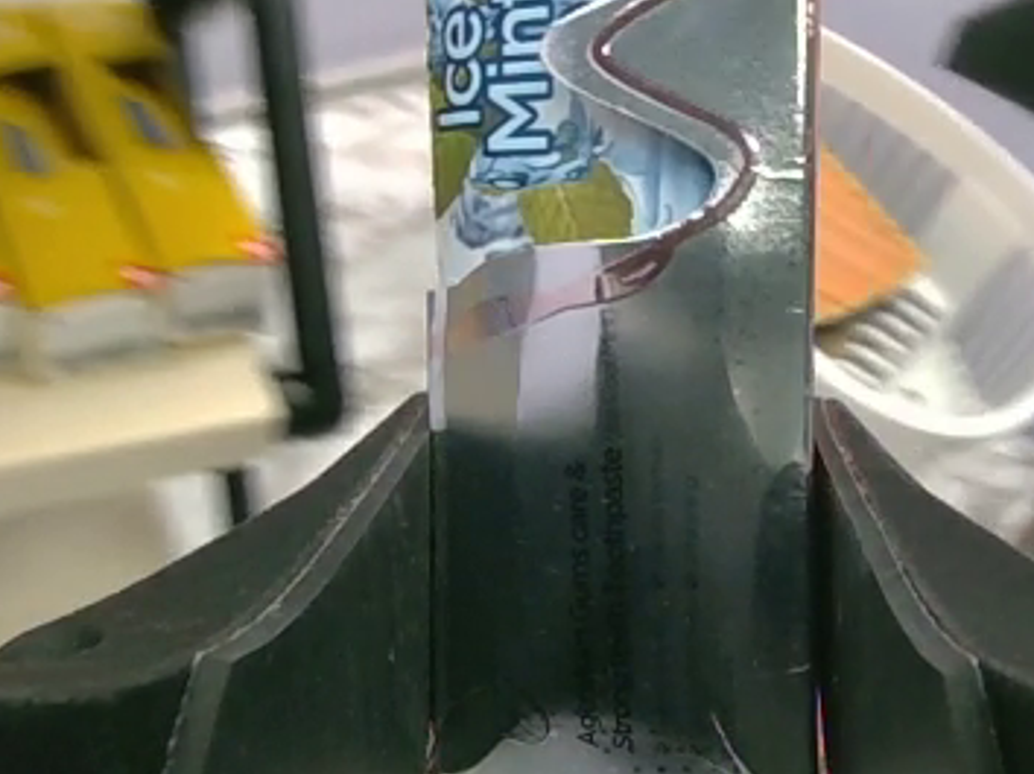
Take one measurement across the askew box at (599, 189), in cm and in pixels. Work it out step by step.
True size ≈ 4.0 cm
Edges: (436, 189), (810, 189)
Size in the image = 810 − 436 = 374 px
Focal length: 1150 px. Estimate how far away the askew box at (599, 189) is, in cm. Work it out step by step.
Depth = focal length × true size / size in the image = 1150 × 4.0 / 374 = 12.3 cm
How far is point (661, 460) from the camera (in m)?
0.117
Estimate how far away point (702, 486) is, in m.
0.116
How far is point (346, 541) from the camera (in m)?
0.095
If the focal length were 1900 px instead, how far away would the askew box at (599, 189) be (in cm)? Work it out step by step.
Depth = focal length × true size / size in the image = 1900 × 4.0 / 374 = 20.3 cm
